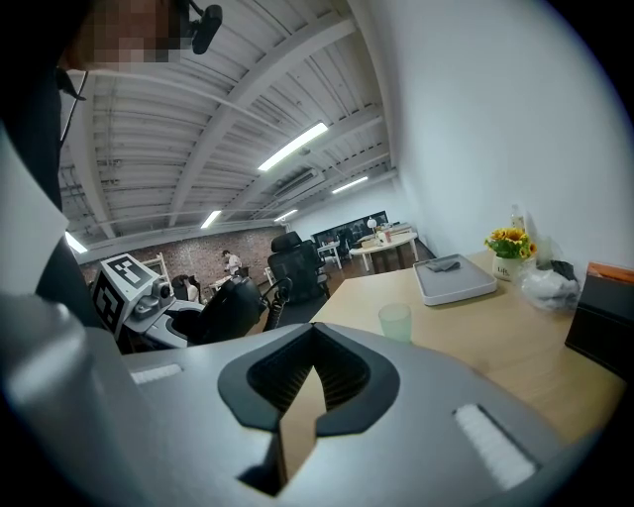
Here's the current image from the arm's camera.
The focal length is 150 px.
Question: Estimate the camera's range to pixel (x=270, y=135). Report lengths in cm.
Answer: About 210.4 centimetres.

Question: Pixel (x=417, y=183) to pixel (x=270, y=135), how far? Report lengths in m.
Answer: Approximately 2.684 metres.

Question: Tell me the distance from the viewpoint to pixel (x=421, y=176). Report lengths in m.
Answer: Estimated at 1.866 metres.

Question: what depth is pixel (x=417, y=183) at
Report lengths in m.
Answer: I'd estimate 2.245 metres.

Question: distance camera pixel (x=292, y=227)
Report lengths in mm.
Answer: It's 4974 millimetres away.

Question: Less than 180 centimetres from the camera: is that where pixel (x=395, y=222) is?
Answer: no

